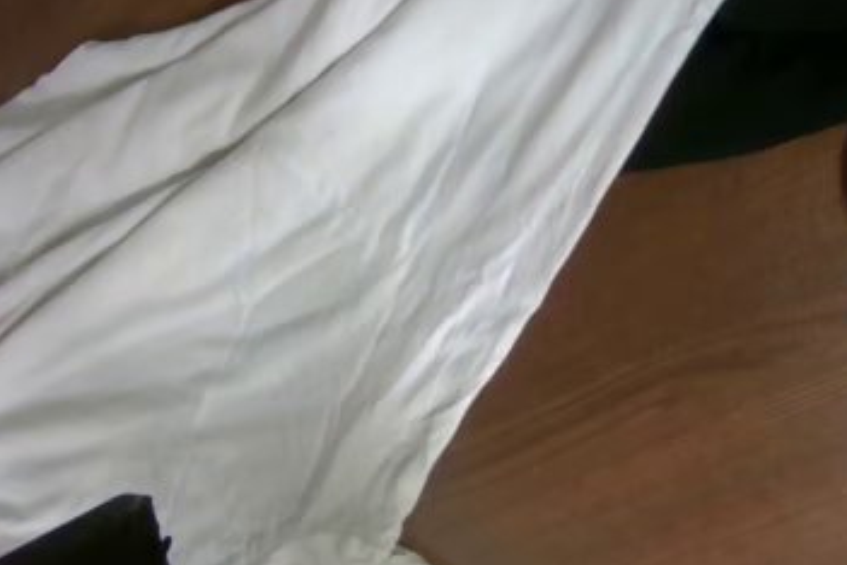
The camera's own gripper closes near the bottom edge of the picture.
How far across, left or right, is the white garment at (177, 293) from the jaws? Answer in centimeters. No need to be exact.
19 to the left

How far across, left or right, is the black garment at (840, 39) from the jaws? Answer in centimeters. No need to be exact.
13 to the right

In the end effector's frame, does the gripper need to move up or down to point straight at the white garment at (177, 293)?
down

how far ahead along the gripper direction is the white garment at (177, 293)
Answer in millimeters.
307

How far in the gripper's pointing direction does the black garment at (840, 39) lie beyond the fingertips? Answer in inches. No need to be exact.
10

